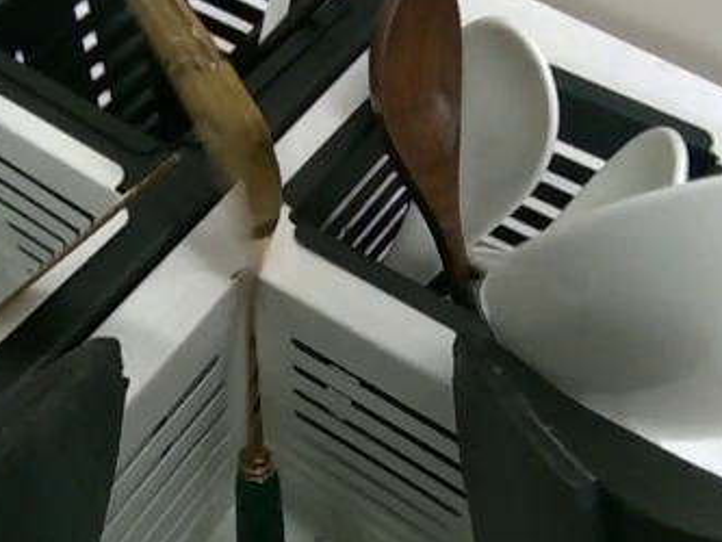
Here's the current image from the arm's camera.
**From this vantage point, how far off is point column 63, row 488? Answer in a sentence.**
It's about 11.5 centimeters away.

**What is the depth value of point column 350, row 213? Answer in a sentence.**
It's roughly 21.4 centimeters from the lens.

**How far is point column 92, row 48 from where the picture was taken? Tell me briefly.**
Approximately 27.0 centimeters.

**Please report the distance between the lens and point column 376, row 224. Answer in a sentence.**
The depth is 22.8 centimeters.

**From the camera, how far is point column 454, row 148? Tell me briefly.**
About 21.8 centimeters.

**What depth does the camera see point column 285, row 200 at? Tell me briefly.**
About 19.5 centimeters from the camera.

